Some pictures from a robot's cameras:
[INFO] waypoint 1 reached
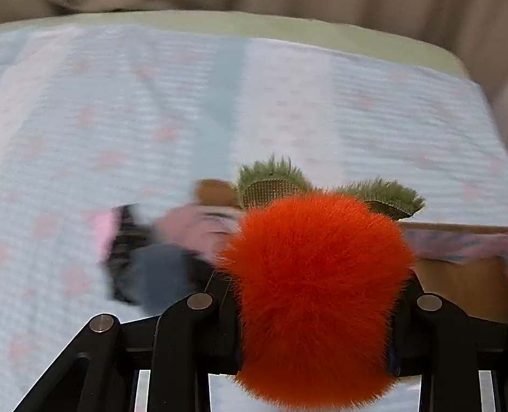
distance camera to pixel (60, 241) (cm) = 42
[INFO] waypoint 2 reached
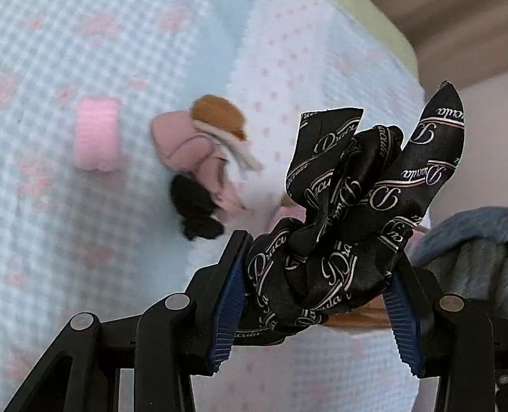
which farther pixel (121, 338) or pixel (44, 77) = pixel (44, 77)
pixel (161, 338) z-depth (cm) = 7
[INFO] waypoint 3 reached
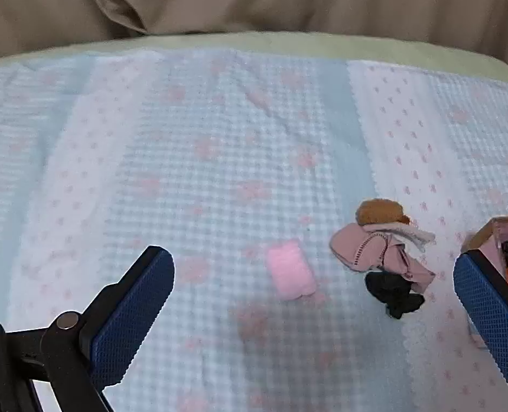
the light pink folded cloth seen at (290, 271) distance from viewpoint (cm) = 42
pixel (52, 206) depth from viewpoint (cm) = 50
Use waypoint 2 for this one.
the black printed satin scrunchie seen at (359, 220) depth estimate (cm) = 9
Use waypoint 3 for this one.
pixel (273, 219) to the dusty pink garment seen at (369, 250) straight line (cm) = 15
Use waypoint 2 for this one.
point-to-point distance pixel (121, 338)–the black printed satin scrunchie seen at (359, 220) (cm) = 7
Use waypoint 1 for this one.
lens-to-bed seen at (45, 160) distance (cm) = 48
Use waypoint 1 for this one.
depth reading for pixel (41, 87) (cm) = 56
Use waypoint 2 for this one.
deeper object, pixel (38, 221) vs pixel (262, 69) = pixel (262, 69)
